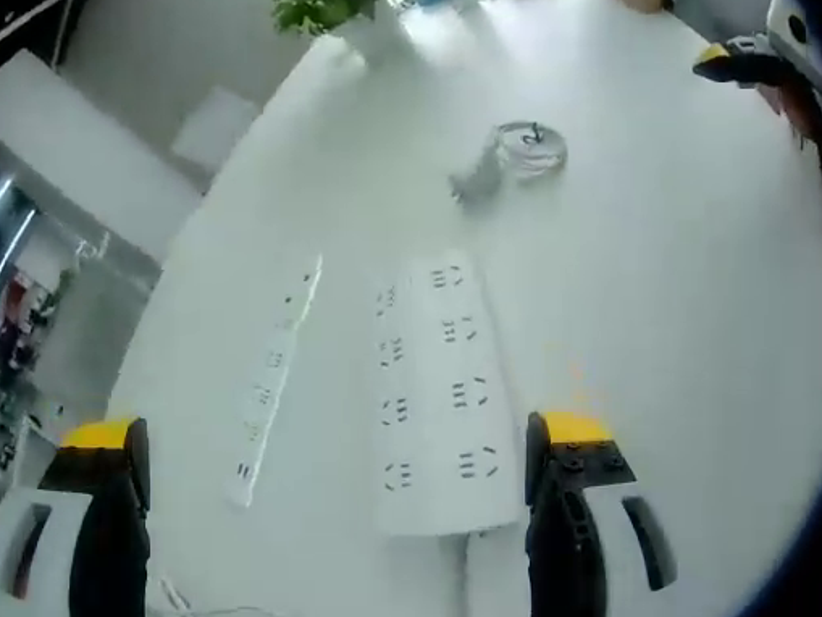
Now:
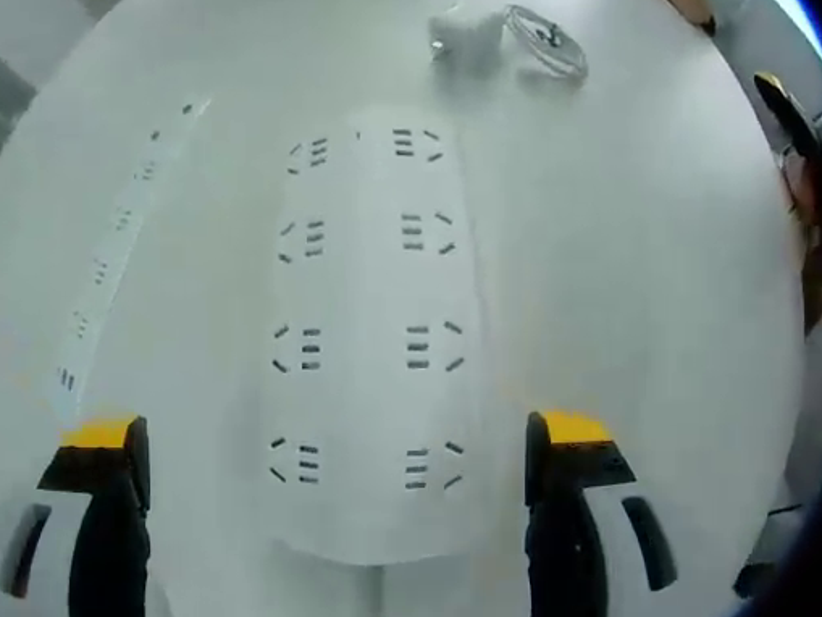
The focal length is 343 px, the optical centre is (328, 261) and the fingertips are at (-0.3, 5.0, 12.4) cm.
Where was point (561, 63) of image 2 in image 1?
[543, 160]
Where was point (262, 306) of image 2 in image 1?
[375, 396]
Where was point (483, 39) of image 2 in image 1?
[482, 170]
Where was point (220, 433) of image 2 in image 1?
[354, 480]
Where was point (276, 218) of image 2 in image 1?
[375, 343]
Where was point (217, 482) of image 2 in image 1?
[351, 514]
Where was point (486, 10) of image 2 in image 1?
[481, 147]
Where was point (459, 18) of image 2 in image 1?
[465, 167]
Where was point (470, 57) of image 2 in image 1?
[480, 186]
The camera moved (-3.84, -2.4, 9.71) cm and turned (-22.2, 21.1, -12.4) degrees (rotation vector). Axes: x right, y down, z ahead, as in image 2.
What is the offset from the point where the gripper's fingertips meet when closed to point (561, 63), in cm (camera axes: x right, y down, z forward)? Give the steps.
In image 1: (543, 160)
Lens distortion: too large to triangulate
Depth by eye ≈ 17.7 cm
Right of the camera ≈ 17.2 cm
Down from the camera ≈ -14.5 cm
From the fingertips = (right, down, depth) - fingertips = (17.2, -14.5, 17.7) - (-0.3, 5.0, 12.4) = (17.5, -19.5, 5.3) cm
Between the fingers? no
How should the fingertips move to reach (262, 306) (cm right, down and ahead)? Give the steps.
In image 1: (375, 396)
Lens distortion: too large to triangulate
Depth by eye ≈ 16.0 cm
Right of the camera = (x - centre x) × depth / focal length = (262 - 328) × 16.0 / 343 = -3.1 cm
Down from the camera = (y - centre y) × depth / focal length = (306 - 261) × 16.0 / 343 = 2.1 cm
From the fingertips = (right, down, depth) - fingertips = (-3.1, 2.1, 16.0) - (-0.3, 5.0, 12.4) = (-2.8, -2.9, 3.6) cm
Between the fingers? no
